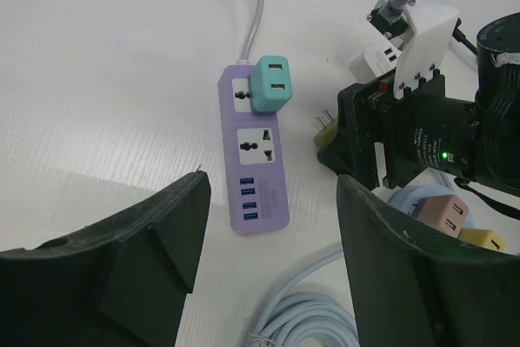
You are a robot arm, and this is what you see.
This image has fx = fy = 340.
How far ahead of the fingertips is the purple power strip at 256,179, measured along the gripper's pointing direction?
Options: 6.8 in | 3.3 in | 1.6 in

3.3 in

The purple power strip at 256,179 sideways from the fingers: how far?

left by 0.8 in

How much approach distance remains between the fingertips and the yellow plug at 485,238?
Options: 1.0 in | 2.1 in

2.1 in

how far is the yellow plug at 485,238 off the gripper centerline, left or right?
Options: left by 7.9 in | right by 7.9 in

right by 7.9 in

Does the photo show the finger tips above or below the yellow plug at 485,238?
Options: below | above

above

